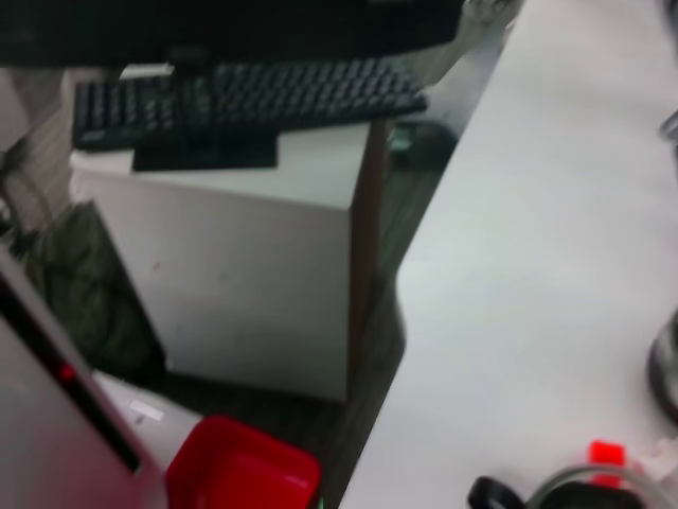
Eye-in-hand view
Looking at the spot at pixel (x=612, y=204) and the spot at pixel (x=270, y=415), the camera sits closer to the spot at pixel (x=612, y=204).
Along the camera's viewing axis, the spot at pixel (x=318, y=206) is 71 centimeters out.
Comparing the spot at pixel (x=148, y=106) and the spot at pixel (x=233, y=348), the more distant object is the spot at pixel (x=233, y=348).
The camera is separated from the spot at pixel (x=313, y=403) by 120 centimeters.
The camera's distance to the spot at pixel (x=253, y=85) comes out to 77 centimeters.
The 3D distance between the spot at pixel (x=612, y=204) and the spot at pixel (x=253, y=85) comes to 48 centimeters.
